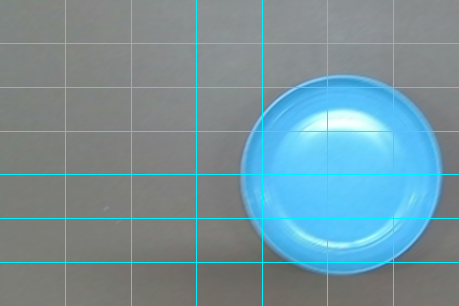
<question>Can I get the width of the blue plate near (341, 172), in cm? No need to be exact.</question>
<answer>20 cm</answer>
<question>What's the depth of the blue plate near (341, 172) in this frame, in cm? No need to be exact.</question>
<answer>58 cm</answer>
